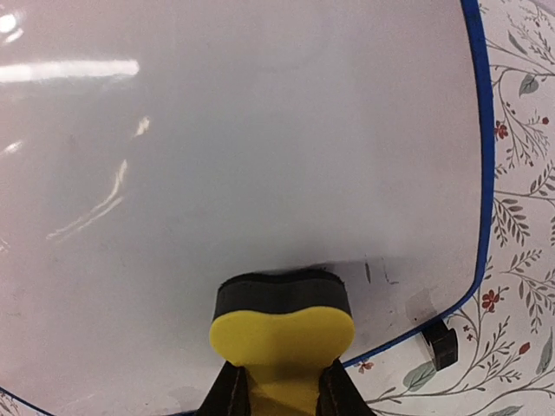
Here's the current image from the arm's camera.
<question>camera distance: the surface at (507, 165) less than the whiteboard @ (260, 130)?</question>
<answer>No</answer>
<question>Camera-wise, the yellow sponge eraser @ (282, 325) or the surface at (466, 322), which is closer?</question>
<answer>The yellow sponge eraser @ (282, 325)</answer>
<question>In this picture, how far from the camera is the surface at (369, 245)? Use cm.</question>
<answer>8.7 cm</answer>
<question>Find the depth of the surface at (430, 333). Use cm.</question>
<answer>12.3 cm</answer>
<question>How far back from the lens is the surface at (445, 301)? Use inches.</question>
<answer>4.6 in</answer>
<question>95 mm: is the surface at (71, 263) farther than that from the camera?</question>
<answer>No</answer>
